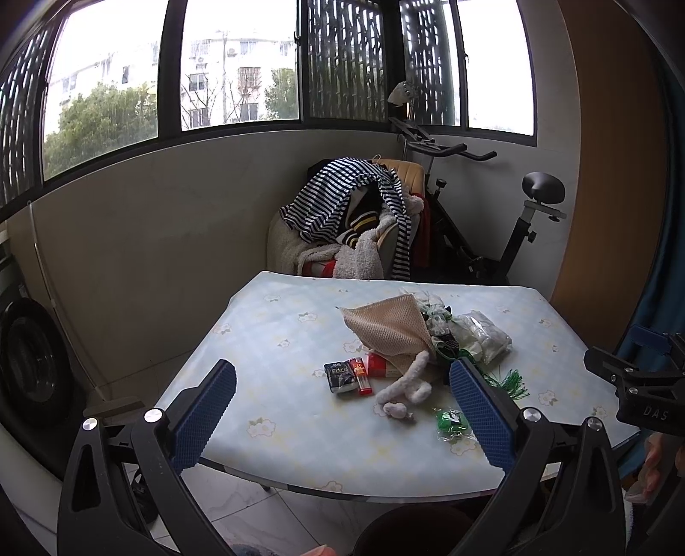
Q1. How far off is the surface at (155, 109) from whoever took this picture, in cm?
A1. 78.0 cm

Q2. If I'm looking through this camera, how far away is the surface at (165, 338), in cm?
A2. 106.7 cm

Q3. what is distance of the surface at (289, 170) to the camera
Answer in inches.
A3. 46.0 in

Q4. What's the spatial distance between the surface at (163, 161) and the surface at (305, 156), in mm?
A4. 681 mm

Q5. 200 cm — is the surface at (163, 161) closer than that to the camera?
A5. Yes

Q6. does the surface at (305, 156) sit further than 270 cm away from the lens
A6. No

